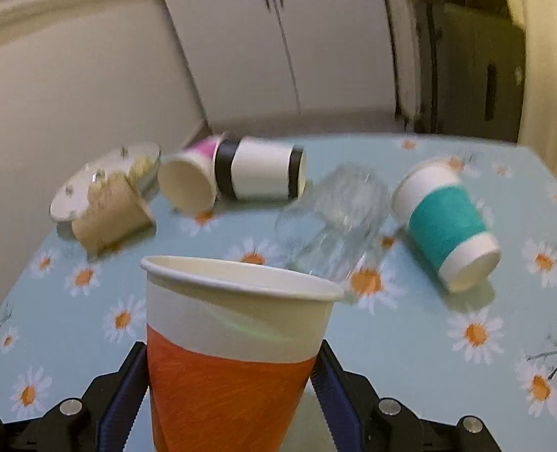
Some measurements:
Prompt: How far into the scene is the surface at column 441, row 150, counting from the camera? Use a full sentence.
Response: The camera is separated from the surface at column 441, row 150 by 394 mm.

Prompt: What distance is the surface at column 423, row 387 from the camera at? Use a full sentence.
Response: The camera is separated from the surface at column 423, row 387 by 173 mm.

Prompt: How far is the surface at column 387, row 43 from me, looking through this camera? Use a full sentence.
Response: The surface at column 387, row 43 appears at a camera distance of 1230 mm.

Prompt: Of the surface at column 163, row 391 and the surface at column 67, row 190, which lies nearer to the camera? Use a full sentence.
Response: Comparing how far the surface at column 163, row 391 and the surface at column 67, row 190 are from the camera, the nearer is the surface at column 163, row 391.

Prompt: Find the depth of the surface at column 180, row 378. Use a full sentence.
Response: As far as I can tell, the surface at column 180, row 378 is 82 mm from the camera.

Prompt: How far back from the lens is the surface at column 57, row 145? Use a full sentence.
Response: The surface at column 57, row 145 lies at roughly 682 mm from the camera.

